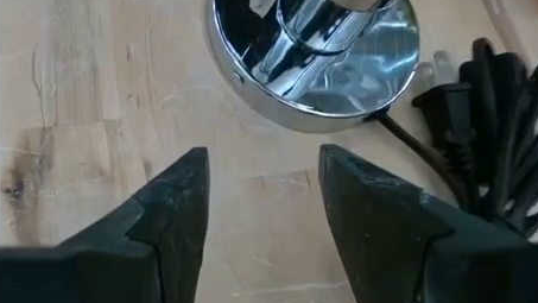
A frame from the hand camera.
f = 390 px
Looking through the wrist camera, the vertical separation between the gripper's forward line and the round chrome base disc near x=373, y=69 is 0.5 inches up.
With respect to the gripper tips, the lateral displacement of the round chrome base disc near x=373, y=69 is 2.0 inches right.
The axial distance from the jaws to the round chrome base disc near x=373, y=69 is 2.6 inches.
